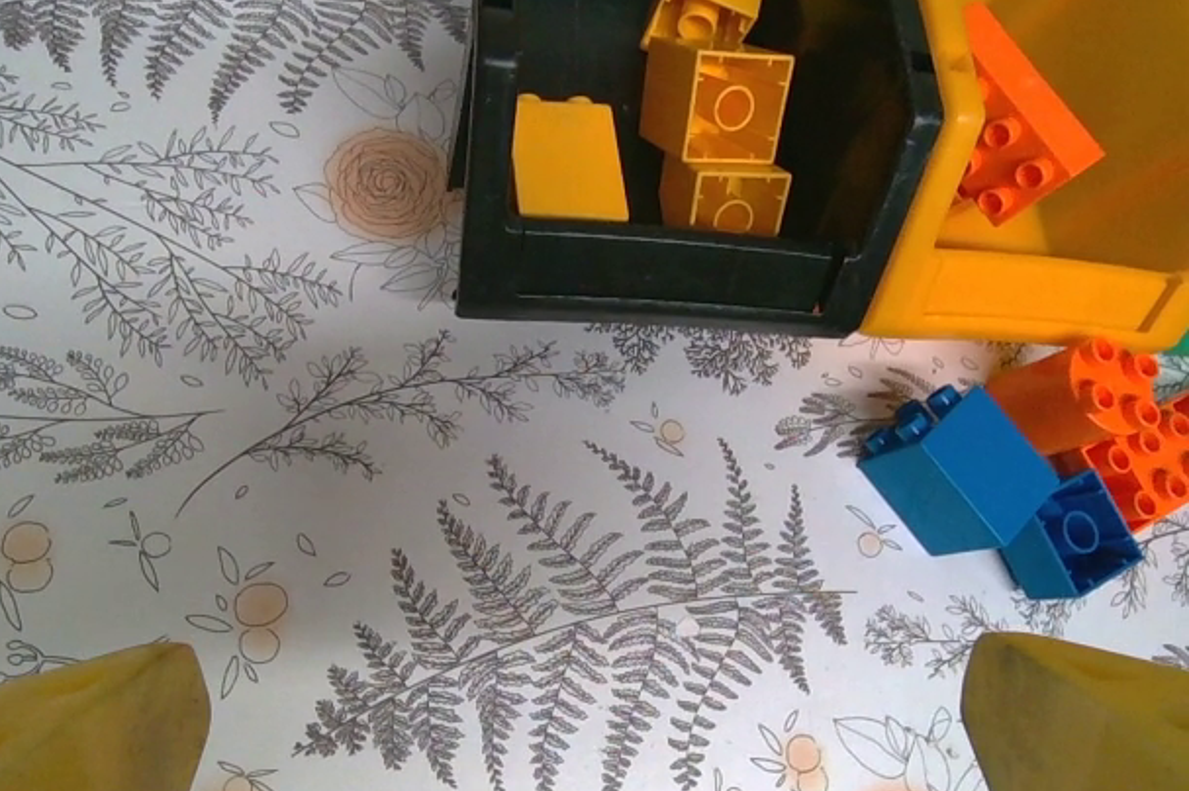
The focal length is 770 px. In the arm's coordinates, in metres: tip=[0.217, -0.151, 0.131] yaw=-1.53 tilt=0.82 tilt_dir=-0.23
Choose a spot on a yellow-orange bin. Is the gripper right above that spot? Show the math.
Yellow-orange bin: pixel (1033, 286)
Spot straight below the gripper: (460, 665)
Error right in the image ≈ 0.167 m
Error up in the image ≈ 0.107 m
Image right, in the arm's axes = (cos(yaw), sin(yaw)) = (cos(-1.53), sin(-1.53)) = (0.041, -0.999)
Image up, in the arm's axes = (-sin(yaw), cos(yaw)) = (0.999, 0.041)
Move = error right × image right + error up × image up = 0.167 × (0.041, -0.999) + 0.107 × (0.999, 0.041) = (0.114, -0.162) m
Target = tip + move = (0.217, -0.151) + (0.114, -0.162) = (0.331, -0.313) m
Distance to move = √(0.114² + (-0.162)²) = 0.198 m
Lined up (within 0.02 m)? 0.198 ≥ 0.02, so no
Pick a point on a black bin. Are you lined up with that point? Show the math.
Black bin: pixel (643, 286)
Spot straight below the gripper: (460, 665)
Error right in the image ≈ 0.043 m
Error up in the image ≈ 0.098 m
Image right, in the arm's axes = (cos(yaw), sin(yaw)) = (cos(-1.53), sin(-1.53)) = (0.041, -0.999)
Image up, in the arm's axes = (-sin(yaw), cos(yaw)) = (0.999, 0.041)
Move = error right × image right + error up × image up = 0.043 × (0.041, -0.999) + 0.098 × (0.999, 0.041) = (0.100, -0.039) m
Target = tip + move = (0.217, -0.151) + (0.100, -0.039) = (0.317, -0.190) m
Distance to move = √(0.100² + (-0.039)²) = 0.107 m
Lined up (within 0.02 m)? 0.107 ≥ 0.02, so no
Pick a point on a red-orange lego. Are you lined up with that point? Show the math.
Red-orange lego: pixel (1013, 120)
Spot straight below the gripper: (460, 665)
Error right in the image ≈ 0.156 m
Error up in the image ≈ 0.155 m
Image right, in the arm's axes = (cos(yaw), sin(yaw)) = (cos(-1.53), sin(-1.53)) = (0.041, -0.999)
Image up, in the arm's axes = (-sin(yaw), cos(yaw)) = (0.999, 0.041)
Move = error right × image right + error up × image up = 0.156 × (0.041, -0.999) + 0.155 × (0.999, 0.041) = (0.161, -0.149) m
Target = tip + move = (0.217, -0.151) + (0.161, -0.149) = (0.378, -0.300) m
Distance to move = √(0.161² + (-0.149)²) = 0.219 m
Lined up (within 0.02 m)? 0.219 ≥ 0.02, so no
